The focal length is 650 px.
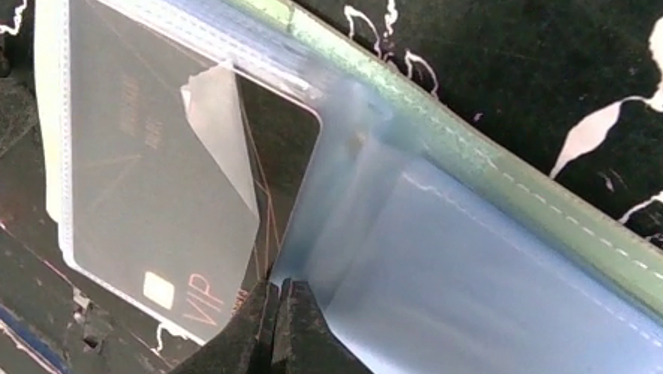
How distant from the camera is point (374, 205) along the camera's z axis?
12.2 centimetres

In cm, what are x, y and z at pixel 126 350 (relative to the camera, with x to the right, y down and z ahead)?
(-7.6, 6.1, 23.5)

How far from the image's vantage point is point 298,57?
11.5 centimetres

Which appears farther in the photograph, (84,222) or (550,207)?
(84,222)

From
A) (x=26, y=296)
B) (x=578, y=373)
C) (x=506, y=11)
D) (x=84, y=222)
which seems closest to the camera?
(x=506, y=11)

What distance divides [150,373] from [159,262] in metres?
0.093

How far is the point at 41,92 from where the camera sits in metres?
0.151

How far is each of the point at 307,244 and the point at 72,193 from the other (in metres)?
0.066

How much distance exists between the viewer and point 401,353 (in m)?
0.140

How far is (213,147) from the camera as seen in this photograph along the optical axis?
0.425 feet

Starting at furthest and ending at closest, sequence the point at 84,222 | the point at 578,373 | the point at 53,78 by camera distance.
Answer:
the point at 84,222
the point at 53,78
the point at 578,373

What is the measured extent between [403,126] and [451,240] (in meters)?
0.023

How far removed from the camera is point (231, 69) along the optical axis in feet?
0.386

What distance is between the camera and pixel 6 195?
217 millimetres

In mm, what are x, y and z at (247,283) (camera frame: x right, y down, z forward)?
(-19, 22, 148)

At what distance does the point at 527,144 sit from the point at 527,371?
4.6cm

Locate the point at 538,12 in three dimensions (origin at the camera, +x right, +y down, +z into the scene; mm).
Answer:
(30, -25, 97)

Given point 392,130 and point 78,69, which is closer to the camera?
point 392,130

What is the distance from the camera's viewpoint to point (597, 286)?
0.359ft

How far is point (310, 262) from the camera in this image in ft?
0.448

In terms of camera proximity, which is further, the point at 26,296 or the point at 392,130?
the point at 26,296

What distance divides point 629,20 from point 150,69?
0.084 metres

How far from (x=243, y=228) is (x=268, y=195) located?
0.042 ft
